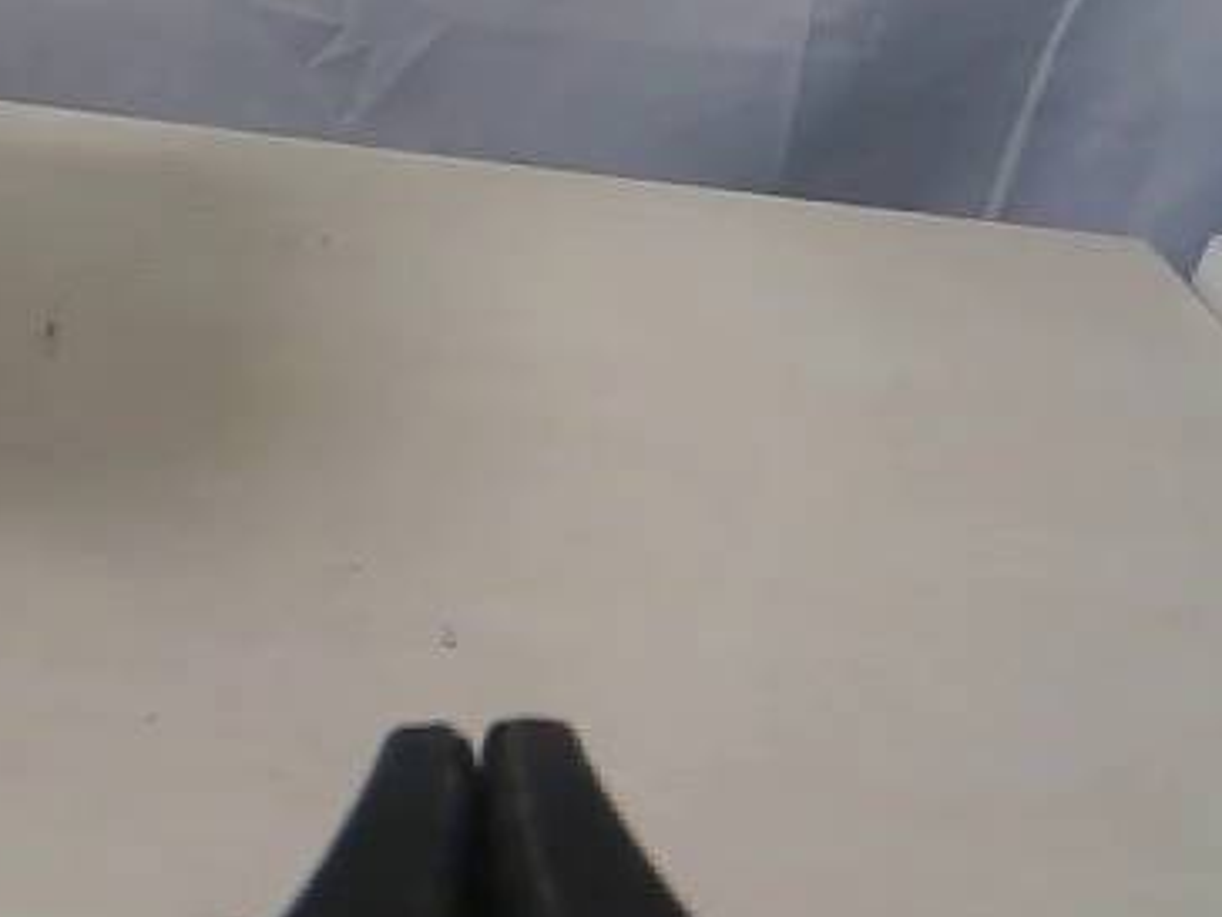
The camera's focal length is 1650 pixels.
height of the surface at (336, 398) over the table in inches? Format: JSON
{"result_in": 0.0}
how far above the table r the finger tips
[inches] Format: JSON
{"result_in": 7.3}
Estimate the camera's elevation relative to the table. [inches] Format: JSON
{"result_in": 10.9}
